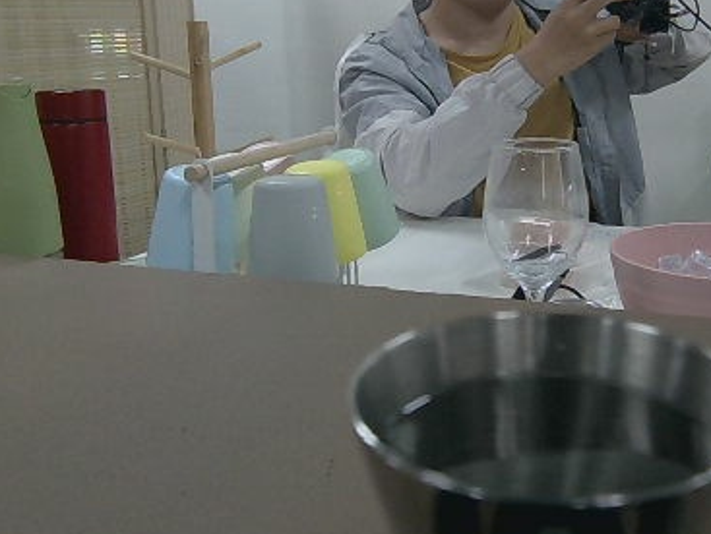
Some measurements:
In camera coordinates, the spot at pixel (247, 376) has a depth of 48.3 centimeters.
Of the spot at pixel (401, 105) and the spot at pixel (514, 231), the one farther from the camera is the spot at pixel (401, 105).
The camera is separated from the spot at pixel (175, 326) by 56.6 centimeters.
